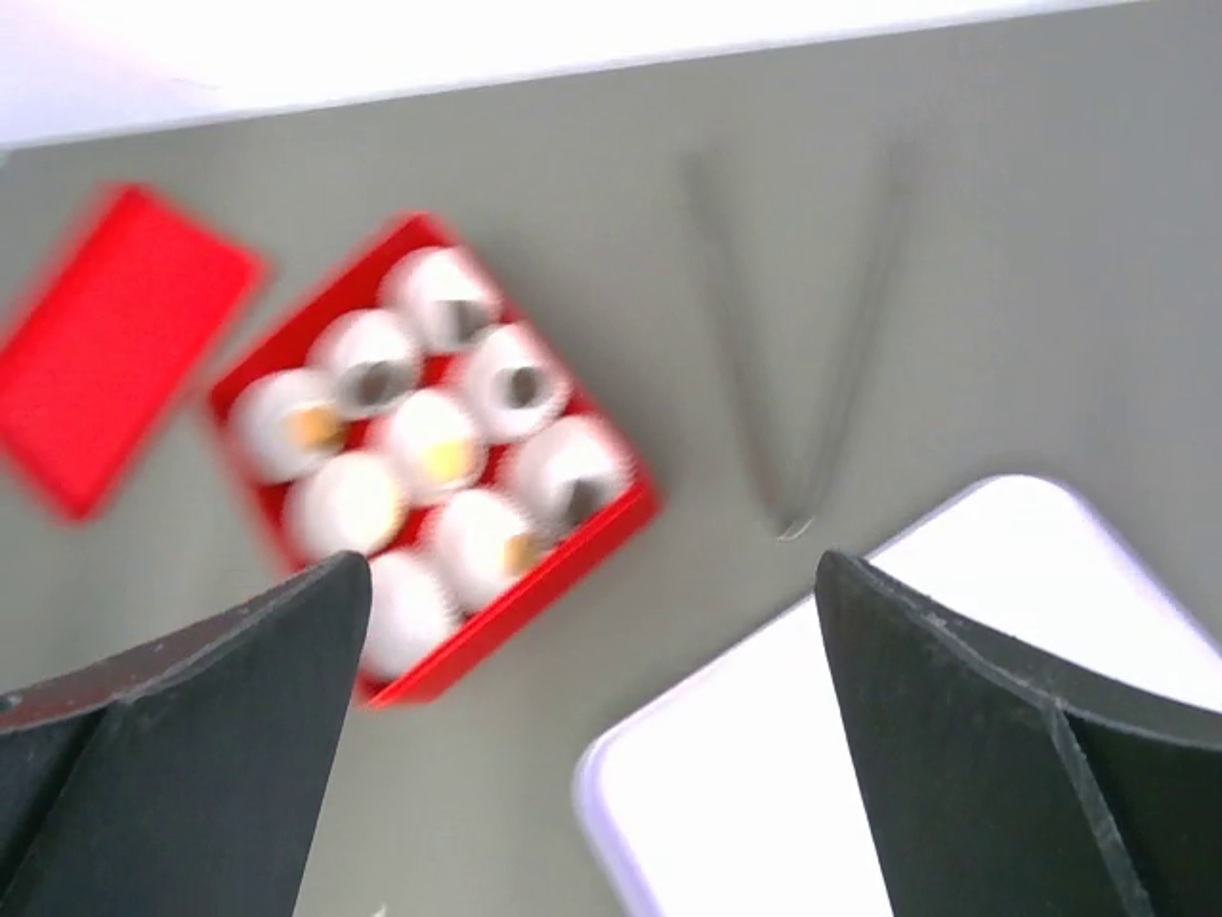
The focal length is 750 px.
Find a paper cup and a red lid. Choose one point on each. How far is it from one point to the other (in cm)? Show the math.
Paper cup: pixel (287, 425), depth ~ 51.2 cm
Red lid: pixel (96, 362), depth ~ 60.7 cm
Offset across the image ~ 20.8 cm
Depth offset = 60.7 - 51.2 = 9.5 cm
Distance = sqrt(offset across the image**2 + depth offset**2) = sqrt(20.8**2 + 9.5**2) = 22.9 cm
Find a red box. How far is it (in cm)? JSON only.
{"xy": [354, 291], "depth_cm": 50.3}
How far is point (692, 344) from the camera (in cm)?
47.4
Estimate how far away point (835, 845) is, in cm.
37.8
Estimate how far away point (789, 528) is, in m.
0.43
